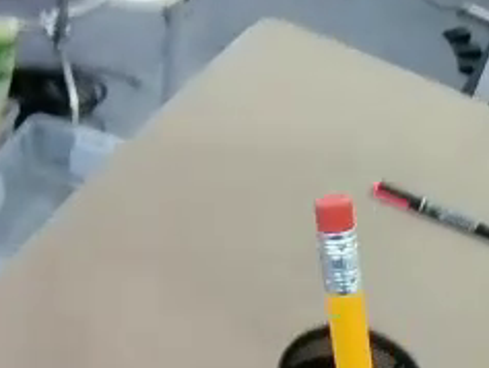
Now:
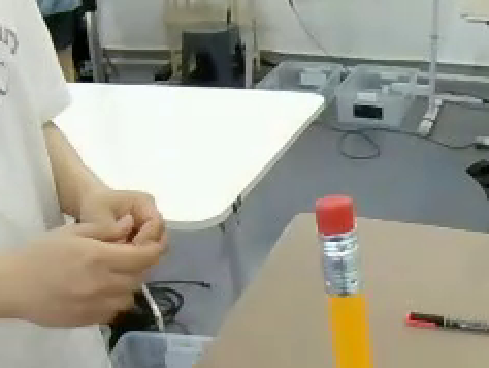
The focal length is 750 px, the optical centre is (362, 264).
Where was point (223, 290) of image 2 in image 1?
[152, 90]
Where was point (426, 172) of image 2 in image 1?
[400, 23]
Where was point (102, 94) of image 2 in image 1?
out of view
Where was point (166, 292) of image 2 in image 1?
[90, 80]
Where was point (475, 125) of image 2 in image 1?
out of view
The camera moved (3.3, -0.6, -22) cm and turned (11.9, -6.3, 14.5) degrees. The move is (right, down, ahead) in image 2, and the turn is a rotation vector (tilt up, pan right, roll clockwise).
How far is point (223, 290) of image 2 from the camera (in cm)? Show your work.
In image 1: (152, 90)
Lens distortion: too large to triangulate
Depth ≈ 254.4 cm
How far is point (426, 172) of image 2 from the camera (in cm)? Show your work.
In image 1: (400, 23)
Lens distortion: too large to triangulate
Depth ≈ 334.7 cm
